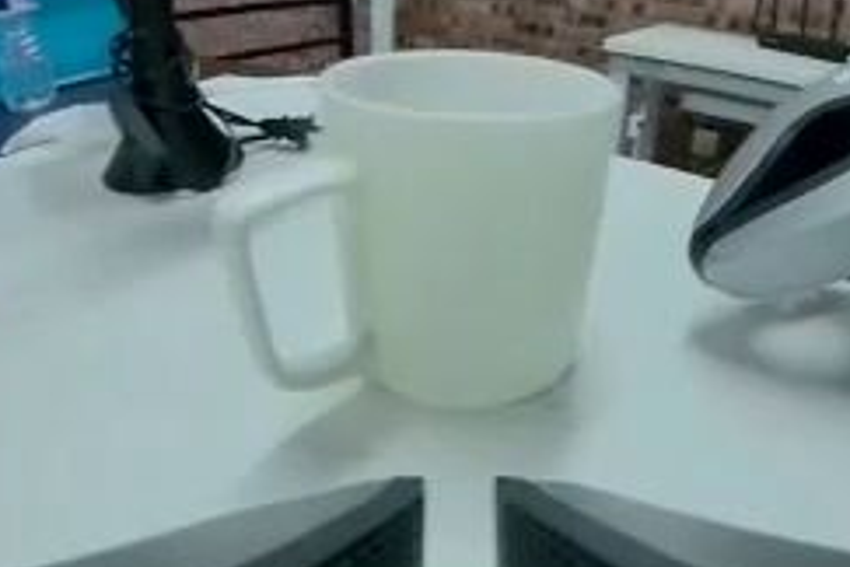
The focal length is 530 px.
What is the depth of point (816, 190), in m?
0.156
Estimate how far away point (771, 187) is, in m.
0.187
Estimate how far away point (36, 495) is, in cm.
11.9
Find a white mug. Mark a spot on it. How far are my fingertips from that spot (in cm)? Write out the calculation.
Where the fingertips would meet: pixel (502, 467), depth ≈ 11.0 cm
White mug: pixel (456, 166), depth ≈ 12.1 cm
Ahead = object depth − fingertip depth = 12.1 − 11.0 = 1.1 cm
Right of the fingertips ≈ -1.0 cm
Down from the fingertips ≈ -6.7 cm
Straight-line distance = √(ahead² + right² + down²) = √(1.1² + (-1.0)² + (-6.7)²) = 6.9 cm
